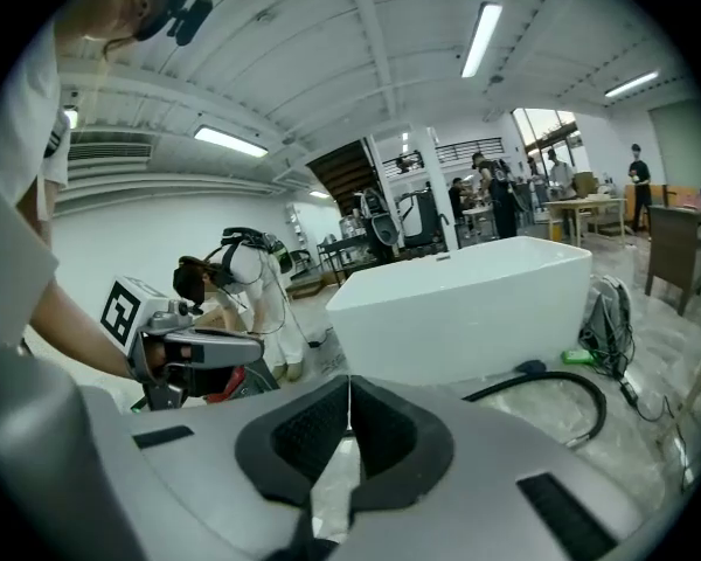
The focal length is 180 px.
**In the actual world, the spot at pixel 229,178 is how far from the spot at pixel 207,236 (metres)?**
About 1.126 m.

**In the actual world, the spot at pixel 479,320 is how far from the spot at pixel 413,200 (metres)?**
About 3.167 m.

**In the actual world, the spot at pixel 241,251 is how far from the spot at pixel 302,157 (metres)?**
About 3.145 m.

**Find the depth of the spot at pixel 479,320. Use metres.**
0.689 m from the camera.

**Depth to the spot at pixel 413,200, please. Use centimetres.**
Around 323.3 cm.

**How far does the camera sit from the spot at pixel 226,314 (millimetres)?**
Depth: 1158 mm.

